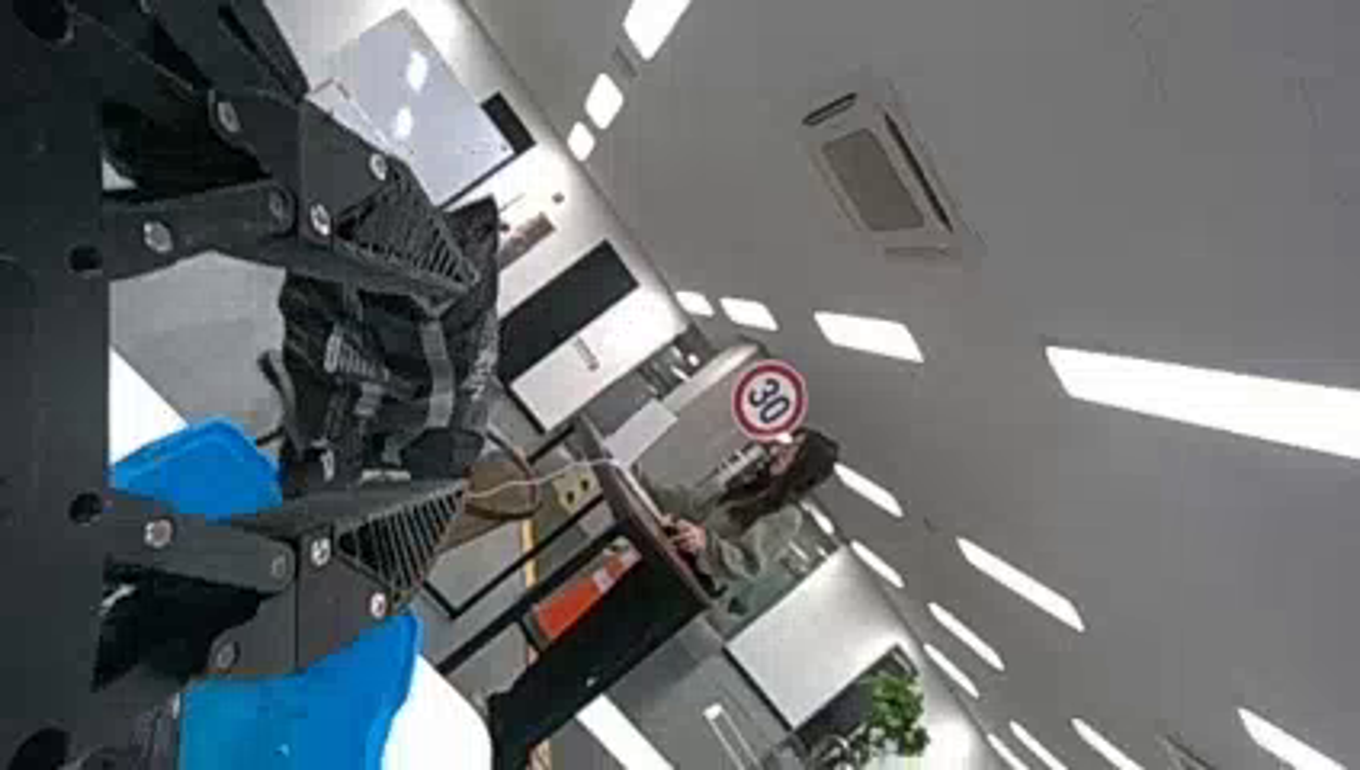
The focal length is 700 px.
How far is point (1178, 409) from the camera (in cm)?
260.6
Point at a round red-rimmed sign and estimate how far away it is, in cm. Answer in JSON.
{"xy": [771, 386], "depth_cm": 404.5}
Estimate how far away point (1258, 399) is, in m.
2.265
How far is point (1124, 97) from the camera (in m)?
2.003
